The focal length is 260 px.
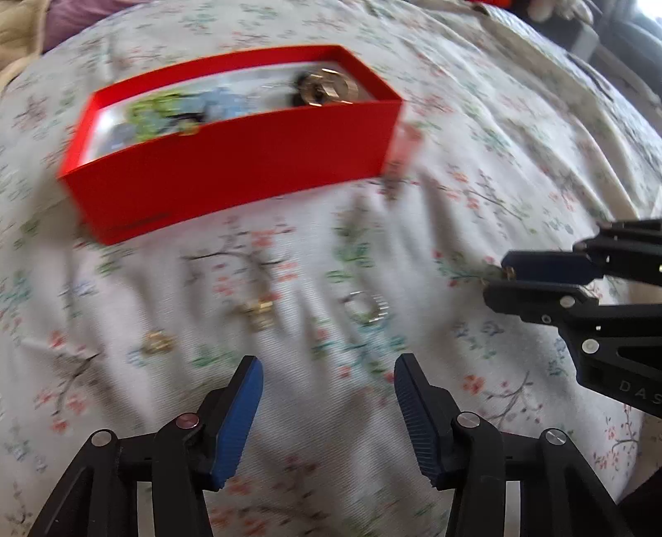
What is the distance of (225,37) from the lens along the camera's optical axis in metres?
0.248

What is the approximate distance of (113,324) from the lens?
0.118 meters

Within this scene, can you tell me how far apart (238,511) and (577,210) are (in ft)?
1.047

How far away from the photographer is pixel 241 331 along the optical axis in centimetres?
13.1

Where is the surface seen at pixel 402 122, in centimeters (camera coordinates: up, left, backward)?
(12.4, -5.6, -21.3)

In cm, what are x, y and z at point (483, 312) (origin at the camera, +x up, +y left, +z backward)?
(-1.9, -8.2, -14.9)

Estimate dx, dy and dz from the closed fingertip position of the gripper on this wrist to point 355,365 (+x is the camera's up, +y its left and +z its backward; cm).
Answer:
(-0.5, -1.1, 0.0)

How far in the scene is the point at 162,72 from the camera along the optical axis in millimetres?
141

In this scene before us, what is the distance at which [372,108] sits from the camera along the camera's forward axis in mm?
136

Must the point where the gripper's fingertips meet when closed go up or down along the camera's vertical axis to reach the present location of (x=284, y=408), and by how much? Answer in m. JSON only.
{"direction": "down", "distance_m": 0.020}

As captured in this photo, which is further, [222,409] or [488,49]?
[488,49]

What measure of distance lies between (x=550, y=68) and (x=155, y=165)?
1.724 feet

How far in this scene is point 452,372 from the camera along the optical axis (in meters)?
0.132

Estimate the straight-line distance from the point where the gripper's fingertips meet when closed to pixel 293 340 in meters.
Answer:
0.018

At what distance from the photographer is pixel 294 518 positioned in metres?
0.094

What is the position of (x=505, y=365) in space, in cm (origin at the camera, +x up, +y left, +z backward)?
(-4.6, -9.1, -13.4)

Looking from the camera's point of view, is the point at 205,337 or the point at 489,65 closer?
the point at 205,337

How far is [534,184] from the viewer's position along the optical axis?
8.05 inches

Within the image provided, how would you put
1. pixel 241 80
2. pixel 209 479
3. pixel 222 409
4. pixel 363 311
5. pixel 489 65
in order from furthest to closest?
pixel 489 65
pixel 241 80
pixel 363 311
pixel 222 409
pixel 209 479

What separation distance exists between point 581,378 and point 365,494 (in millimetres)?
98

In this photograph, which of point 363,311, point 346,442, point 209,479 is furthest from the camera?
point 363,311

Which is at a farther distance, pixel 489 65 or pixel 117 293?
pixel 489 65

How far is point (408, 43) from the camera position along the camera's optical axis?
292 mm

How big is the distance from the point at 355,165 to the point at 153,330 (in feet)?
0.463

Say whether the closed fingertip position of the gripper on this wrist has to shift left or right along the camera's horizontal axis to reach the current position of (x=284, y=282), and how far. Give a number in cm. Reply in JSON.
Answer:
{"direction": "left", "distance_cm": 2.3}

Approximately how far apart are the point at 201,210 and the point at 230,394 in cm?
10.5

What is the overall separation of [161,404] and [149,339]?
0.031m
